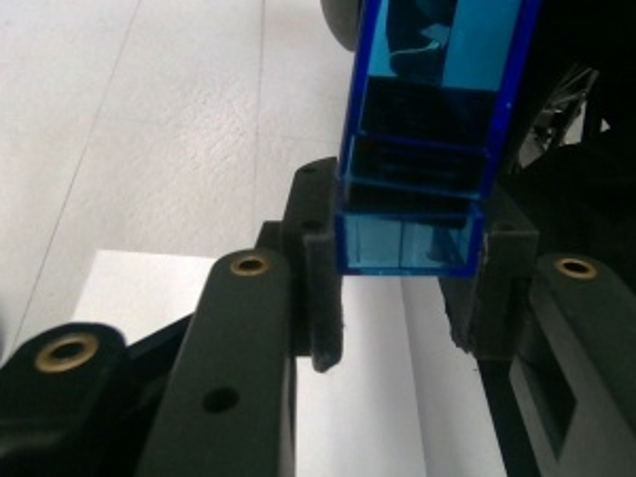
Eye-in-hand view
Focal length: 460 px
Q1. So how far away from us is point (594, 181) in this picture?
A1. 33.4 centimetres.

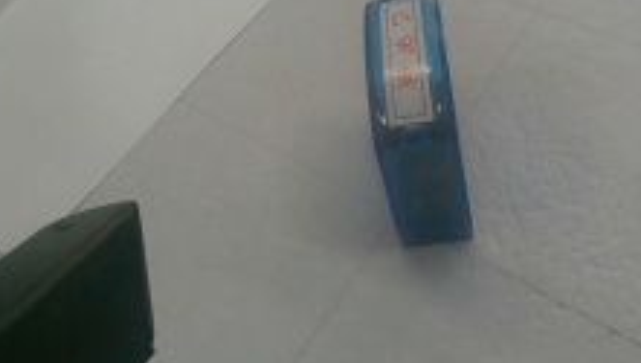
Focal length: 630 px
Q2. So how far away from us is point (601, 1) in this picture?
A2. 20.9 centimetres.

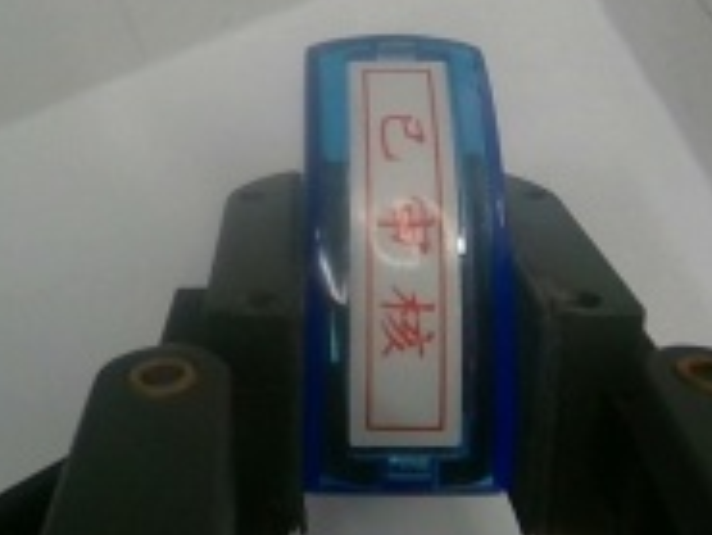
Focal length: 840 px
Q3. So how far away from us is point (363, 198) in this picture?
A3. 8.8 centimetres.

